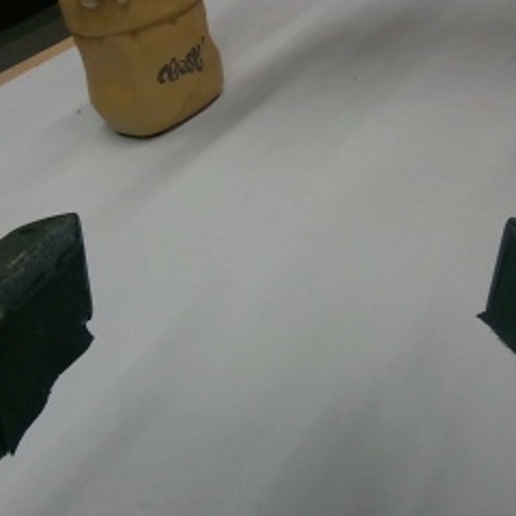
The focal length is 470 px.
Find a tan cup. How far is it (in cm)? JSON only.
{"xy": [142, 37], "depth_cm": 24.3}
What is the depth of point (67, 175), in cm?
27.0
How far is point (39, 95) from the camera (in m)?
0.37
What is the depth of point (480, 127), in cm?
22.9
